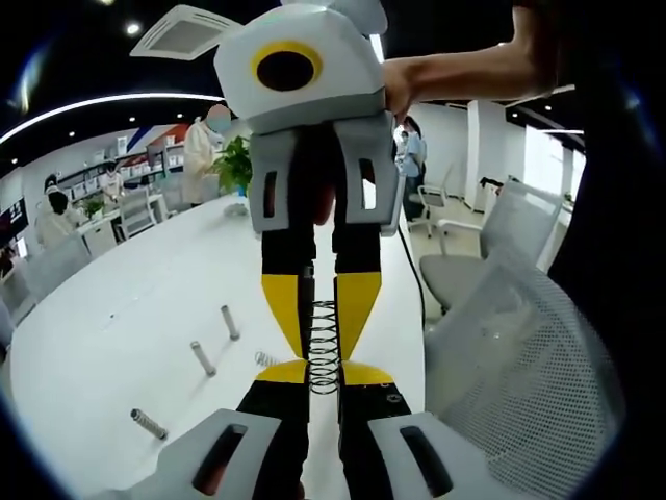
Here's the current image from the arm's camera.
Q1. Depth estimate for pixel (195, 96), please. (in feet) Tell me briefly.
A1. About 10.1 feet from the camera.

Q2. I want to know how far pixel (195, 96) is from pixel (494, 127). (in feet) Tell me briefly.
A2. Approximately 20.5 feet.

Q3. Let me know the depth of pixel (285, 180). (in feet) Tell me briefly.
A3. 0.4 feet, roughly.

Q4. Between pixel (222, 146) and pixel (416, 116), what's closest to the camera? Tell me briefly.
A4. Pixel (222, 146) is nearer.

